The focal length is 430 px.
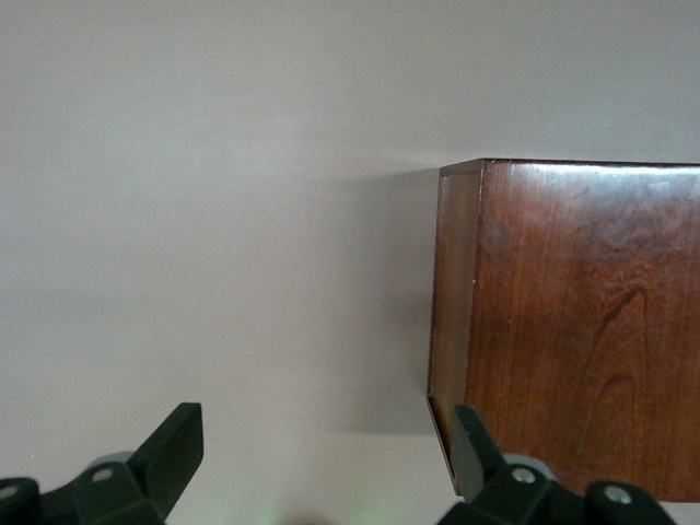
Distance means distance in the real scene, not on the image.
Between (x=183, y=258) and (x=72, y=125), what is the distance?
23.7 cm

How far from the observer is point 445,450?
0.502 m

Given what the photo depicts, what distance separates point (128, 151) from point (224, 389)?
377mm

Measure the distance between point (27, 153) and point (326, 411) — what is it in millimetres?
572

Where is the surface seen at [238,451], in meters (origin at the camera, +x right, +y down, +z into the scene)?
(-0.182, 0.293, 0.672)

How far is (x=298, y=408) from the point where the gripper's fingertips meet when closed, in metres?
0.523

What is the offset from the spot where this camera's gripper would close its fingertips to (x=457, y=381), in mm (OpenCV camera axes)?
(122, 60, 288)

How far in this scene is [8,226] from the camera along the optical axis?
614mm

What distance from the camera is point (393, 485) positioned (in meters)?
0.678

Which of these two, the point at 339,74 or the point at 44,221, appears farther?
the point at 44,221

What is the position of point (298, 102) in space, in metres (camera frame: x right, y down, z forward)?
(-0.075, -0.225, 0.576)

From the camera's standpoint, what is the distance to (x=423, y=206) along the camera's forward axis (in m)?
0.598

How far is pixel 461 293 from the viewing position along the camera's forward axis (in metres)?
0.450

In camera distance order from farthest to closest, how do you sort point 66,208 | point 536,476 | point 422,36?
point 66,208 → point 422,36 → point 536,476

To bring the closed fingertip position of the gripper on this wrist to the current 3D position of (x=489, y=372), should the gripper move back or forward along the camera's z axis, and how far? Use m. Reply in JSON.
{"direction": "forward", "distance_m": 0.254}

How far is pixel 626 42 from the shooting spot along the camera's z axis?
1.821 feet

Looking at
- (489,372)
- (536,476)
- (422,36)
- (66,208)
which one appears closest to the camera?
(536,476)

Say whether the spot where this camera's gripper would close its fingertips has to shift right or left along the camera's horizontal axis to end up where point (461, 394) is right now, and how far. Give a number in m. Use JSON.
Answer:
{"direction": "right", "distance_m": 0.122}

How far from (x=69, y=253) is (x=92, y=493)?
0.636 meters

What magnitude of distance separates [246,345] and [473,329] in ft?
1.195

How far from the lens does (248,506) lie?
27.20 inches

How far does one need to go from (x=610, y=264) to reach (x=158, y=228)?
57.0cm

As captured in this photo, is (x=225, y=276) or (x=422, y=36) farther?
(x=225, y=276)

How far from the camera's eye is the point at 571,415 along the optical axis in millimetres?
425

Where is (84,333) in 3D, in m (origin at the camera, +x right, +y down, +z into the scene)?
(-0.410, 0.100, 0.642)

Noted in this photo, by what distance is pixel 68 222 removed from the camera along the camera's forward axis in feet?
2.006

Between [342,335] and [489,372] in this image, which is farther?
[342,335]
